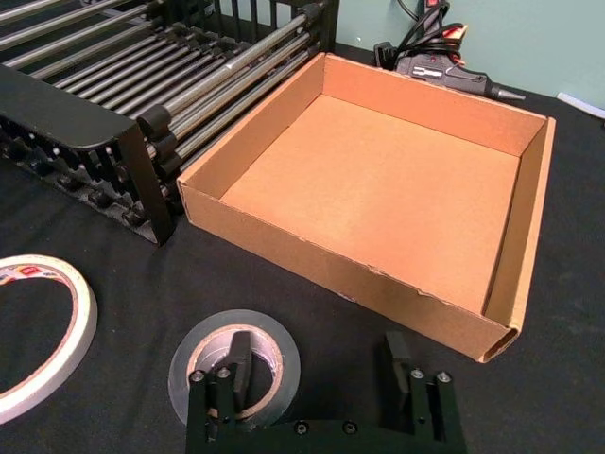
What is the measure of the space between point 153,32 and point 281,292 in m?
0.353

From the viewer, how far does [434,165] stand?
0.299 m

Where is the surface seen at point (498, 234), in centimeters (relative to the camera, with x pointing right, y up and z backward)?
(13.4, -0.1, -25.5)

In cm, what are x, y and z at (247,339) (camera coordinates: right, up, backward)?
(-2.8, -5.2, -18.0)

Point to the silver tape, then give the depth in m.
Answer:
[287,341], 0.180 m

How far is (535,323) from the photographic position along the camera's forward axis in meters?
0.213

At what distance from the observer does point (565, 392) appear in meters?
0.189

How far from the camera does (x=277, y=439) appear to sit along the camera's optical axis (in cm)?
11.8

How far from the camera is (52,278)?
22.2 cm

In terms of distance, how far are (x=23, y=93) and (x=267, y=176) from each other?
152 mm

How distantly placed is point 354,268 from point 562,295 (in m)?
0.138

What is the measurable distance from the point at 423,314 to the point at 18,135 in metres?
0.309

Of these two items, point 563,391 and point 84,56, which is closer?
point 563,391

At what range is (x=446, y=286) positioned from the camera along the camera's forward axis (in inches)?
8.96

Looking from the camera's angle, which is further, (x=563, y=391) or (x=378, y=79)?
(x=378, y=79)

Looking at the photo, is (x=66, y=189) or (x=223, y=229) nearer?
(x=223, y=229)

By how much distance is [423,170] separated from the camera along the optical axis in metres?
0.295

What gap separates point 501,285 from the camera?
0.210m
